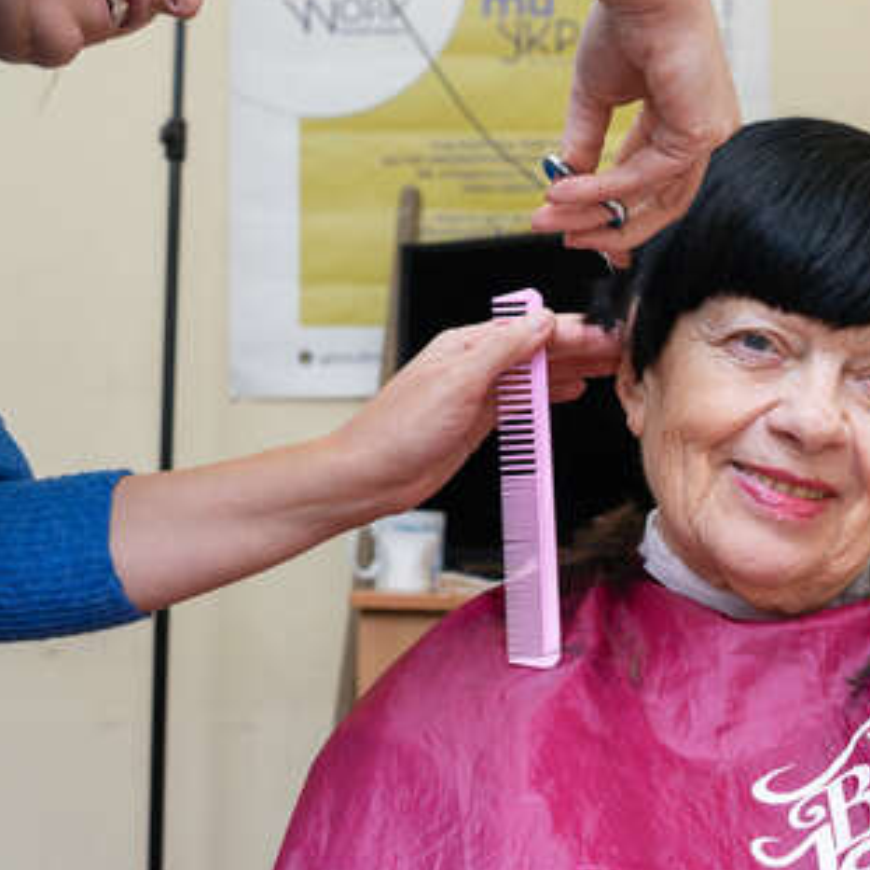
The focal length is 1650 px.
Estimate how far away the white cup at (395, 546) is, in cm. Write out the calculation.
Edges: (358, 551), (443, 551)
Physical size ≈ 11.0 cm
Apparent size = 443 - 358 = 85 px
Depth = focal length * physical size / apparent size = 1650 * 11.0 / 85 = 213.5 cm
